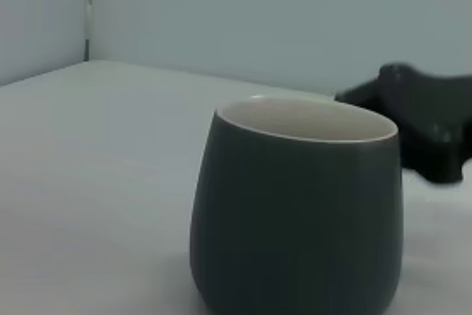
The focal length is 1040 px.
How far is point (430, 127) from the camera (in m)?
0.521
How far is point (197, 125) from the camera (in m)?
0.784
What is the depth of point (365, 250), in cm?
43.3
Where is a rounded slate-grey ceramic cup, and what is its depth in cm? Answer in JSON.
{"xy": [295, 219], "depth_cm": 42.8}
